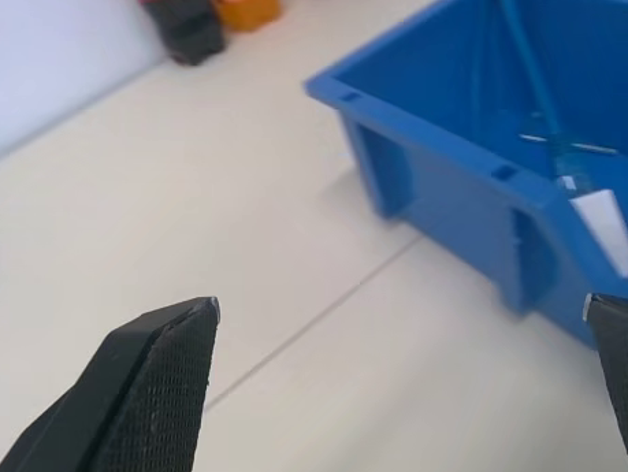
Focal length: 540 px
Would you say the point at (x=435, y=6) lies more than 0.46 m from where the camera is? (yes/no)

no

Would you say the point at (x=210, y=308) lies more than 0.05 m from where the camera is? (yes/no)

yes

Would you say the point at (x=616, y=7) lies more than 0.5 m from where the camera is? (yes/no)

no

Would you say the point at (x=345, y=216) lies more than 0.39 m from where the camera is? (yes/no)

no

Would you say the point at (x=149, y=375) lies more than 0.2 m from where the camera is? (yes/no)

no

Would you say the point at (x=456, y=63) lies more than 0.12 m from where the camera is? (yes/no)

yes

